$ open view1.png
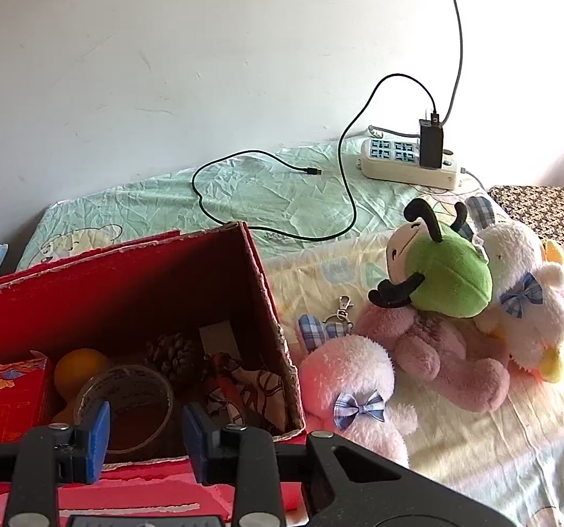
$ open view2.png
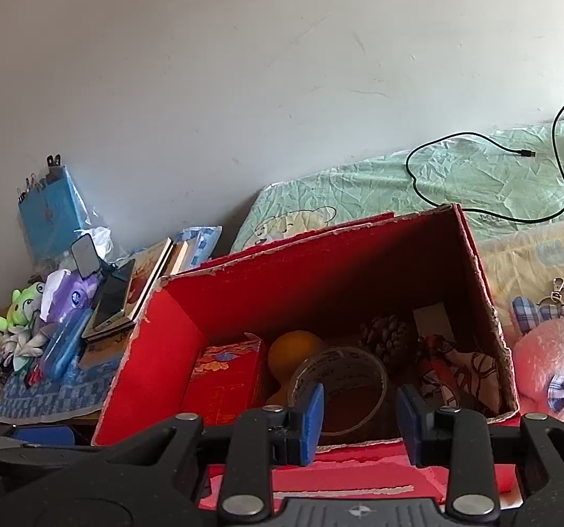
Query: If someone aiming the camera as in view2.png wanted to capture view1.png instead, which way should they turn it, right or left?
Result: right
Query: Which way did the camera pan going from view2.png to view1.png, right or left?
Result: right
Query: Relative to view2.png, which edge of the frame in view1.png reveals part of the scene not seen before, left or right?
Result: right
